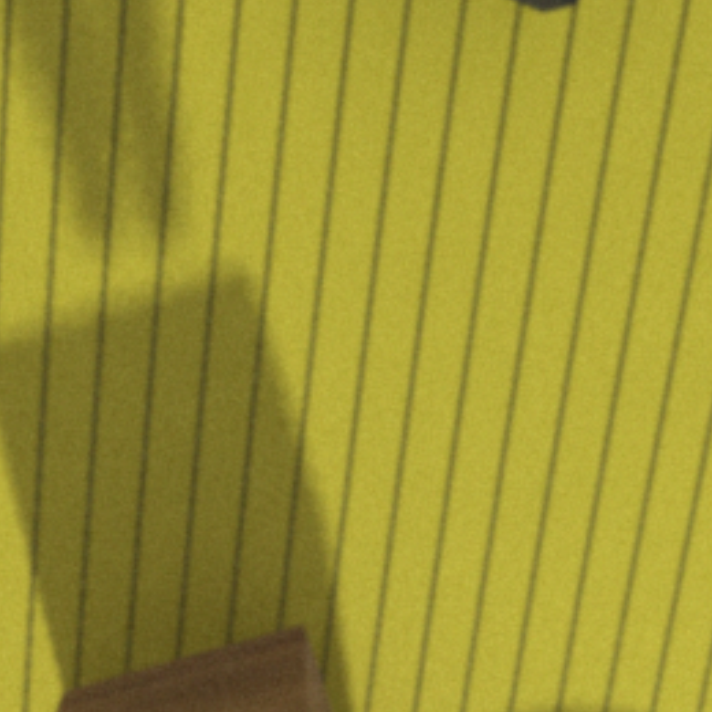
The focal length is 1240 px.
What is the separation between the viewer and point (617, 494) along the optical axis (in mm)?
207

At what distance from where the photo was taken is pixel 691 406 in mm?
204

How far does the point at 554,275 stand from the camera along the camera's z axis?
0.20m

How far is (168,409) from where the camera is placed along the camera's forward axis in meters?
0.20

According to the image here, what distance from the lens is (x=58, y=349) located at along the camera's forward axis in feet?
0.64

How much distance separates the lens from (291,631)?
20.7 cm

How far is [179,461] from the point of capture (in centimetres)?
20.1

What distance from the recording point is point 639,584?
0.21 m

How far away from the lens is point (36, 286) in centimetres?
19.4
